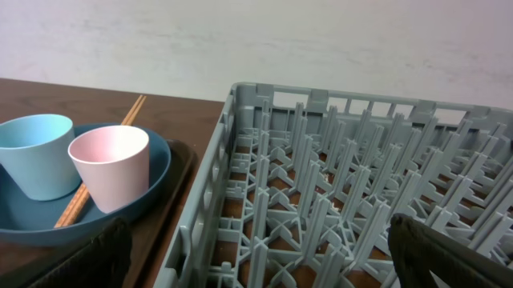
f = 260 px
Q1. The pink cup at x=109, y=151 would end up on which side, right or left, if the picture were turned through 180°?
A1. Right.

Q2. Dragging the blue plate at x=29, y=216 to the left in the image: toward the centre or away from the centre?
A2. Away from the centre.

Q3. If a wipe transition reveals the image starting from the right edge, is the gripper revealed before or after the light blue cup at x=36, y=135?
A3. Before.

